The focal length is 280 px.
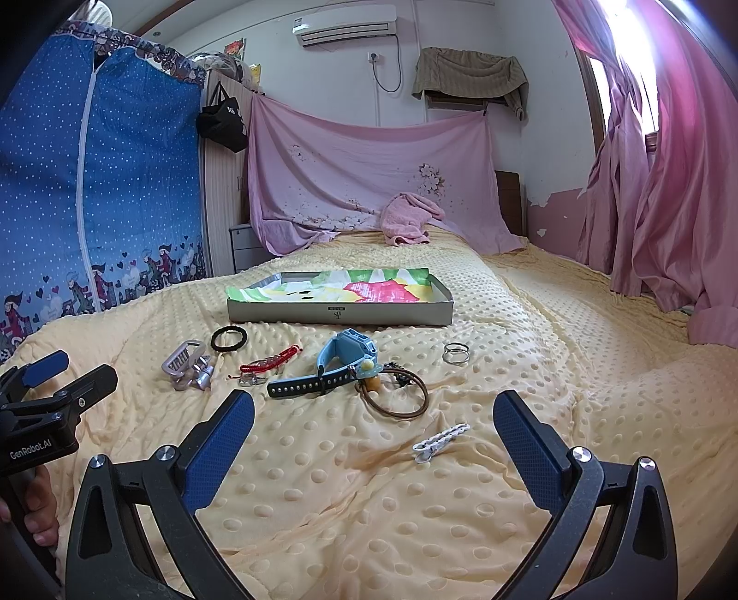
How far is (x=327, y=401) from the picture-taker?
0.746 ft

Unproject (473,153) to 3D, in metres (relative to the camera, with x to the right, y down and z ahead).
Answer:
(0.700, -1.077, 1.634)

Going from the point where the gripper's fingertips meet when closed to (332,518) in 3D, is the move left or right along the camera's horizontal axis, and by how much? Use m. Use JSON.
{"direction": "left", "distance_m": 0.024}

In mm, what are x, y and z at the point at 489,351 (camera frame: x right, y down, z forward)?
(138, 46, 308)

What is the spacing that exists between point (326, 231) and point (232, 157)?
86.4 cm

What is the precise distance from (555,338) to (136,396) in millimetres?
679

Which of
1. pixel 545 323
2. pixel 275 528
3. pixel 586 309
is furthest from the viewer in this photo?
pixel 586 309

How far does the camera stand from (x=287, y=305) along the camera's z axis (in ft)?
1.28

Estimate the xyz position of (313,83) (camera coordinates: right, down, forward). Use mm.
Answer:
(-433, -1724, 1604)

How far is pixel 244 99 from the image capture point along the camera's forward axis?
4.778 ft

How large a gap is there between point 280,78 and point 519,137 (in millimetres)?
1888

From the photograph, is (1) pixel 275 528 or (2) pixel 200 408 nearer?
(1) pixel 275 528

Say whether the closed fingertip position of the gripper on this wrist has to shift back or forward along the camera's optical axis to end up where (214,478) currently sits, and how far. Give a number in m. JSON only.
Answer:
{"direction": "back", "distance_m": 0.062}

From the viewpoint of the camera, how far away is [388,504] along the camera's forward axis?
0.14 meters

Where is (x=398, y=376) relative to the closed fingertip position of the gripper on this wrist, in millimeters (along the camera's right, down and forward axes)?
(25, 25, 136)

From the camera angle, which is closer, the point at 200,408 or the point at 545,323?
the point at 200,408

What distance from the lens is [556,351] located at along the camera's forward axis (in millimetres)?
423

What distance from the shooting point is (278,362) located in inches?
11.92

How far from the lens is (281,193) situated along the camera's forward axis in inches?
62.63

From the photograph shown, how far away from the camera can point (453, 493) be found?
0.15m

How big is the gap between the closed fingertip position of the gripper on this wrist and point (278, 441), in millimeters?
107

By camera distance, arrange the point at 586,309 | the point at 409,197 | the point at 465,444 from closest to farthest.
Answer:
the point at 465,444 < the point at 586,309 < the point at 409,197

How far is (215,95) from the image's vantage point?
1.11 meters

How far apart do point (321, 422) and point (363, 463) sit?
0.152ft

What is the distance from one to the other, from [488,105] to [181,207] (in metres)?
2.06

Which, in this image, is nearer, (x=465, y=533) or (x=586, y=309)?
(x=465, y=533)

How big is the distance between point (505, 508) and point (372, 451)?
10.2 centimetres
